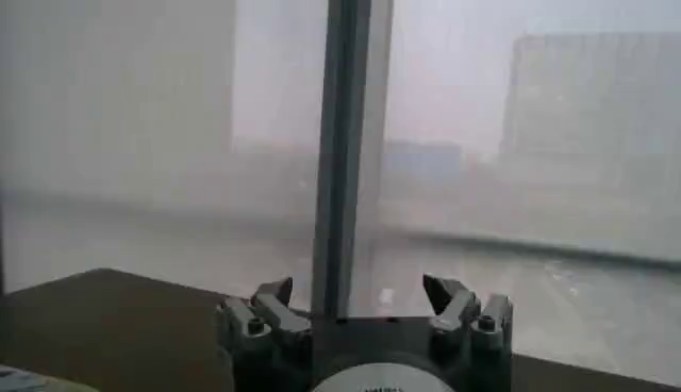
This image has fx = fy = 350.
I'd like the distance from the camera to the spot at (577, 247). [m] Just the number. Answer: 0.750
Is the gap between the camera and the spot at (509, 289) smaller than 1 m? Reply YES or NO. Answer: YES
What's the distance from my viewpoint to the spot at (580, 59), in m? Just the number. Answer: 0.721
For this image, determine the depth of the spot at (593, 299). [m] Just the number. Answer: 0.747
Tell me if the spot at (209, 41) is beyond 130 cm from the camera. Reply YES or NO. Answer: NO
